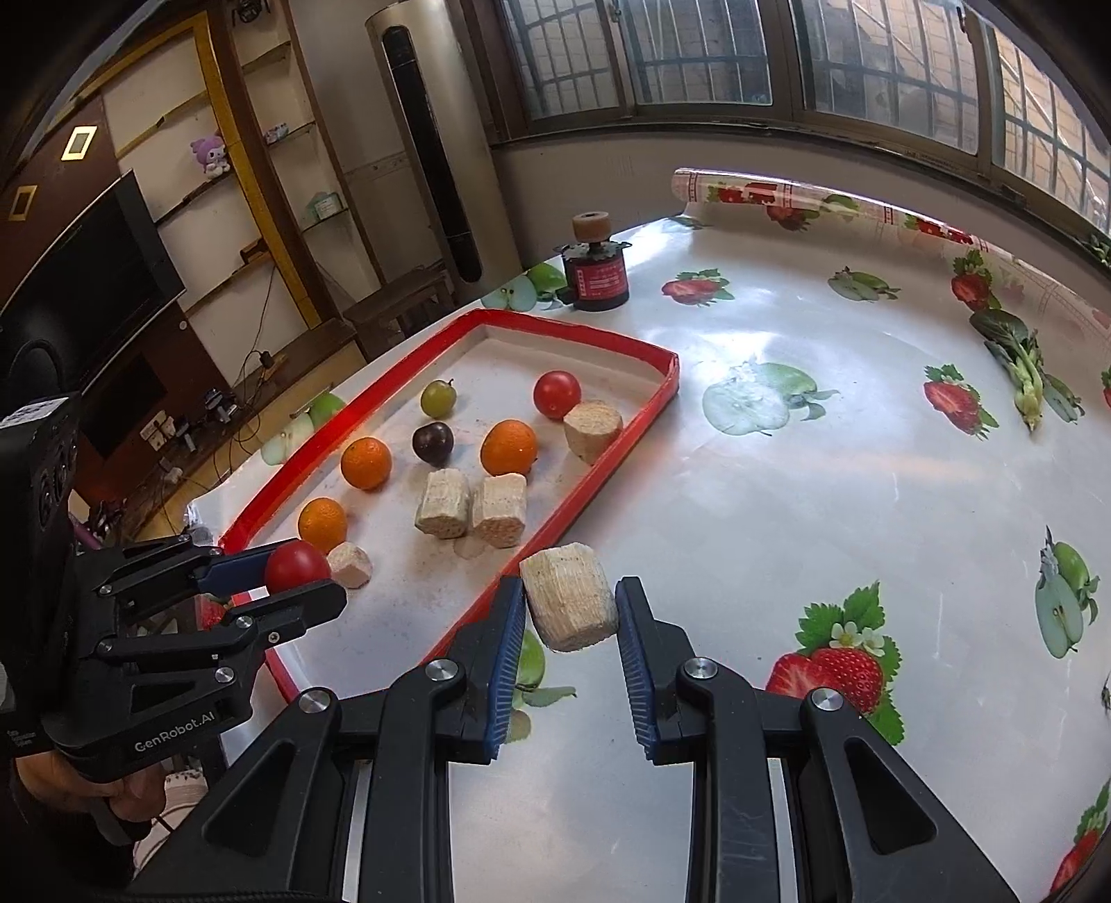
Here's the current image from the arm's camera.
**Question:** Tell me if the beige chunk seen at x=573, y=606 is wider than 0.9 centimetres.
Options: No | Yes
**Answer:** Yes

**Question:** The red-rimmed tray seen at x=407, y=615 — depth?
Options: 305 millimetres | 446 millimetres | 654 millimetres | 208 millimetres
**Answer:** 208 millimetres

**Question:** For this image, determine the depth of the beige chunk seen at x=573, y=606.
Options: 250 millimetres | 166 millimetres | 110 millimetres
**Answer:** 110 millimetres

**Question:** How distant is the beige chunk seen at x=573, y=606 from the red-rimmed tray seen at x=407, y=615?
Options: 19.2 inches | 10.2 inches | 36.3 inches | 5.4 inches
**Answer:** 5.4 inches

